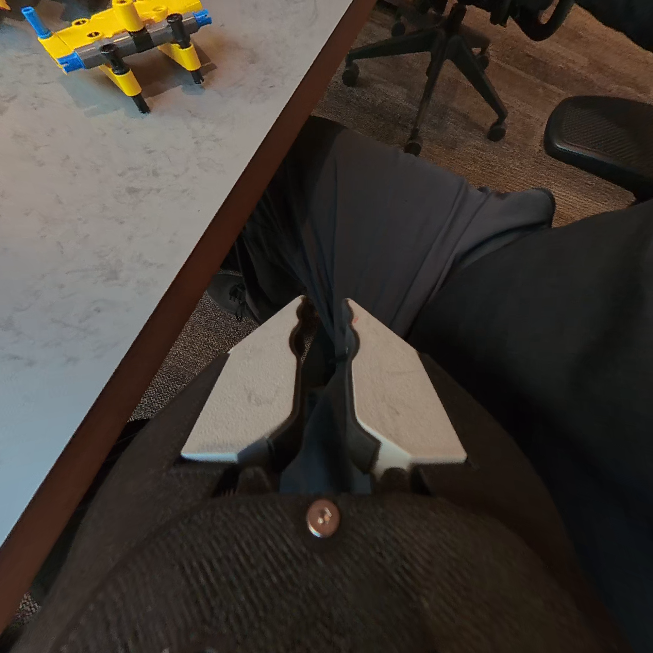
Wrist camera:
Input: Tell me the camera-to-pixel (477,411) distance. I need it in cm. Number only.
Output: 7.5
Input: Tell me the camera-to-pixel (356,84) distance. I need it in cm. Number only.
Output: 110.7
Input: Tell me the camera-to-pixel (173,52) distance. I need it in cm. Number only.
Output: 13.7
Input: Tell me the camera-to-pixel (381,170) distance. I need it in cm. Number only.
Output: 26.7
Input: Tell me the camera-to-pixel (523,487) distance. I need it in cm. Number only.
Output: 5.8
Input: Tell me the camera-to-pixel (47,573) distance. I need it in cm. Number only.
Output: 23.8
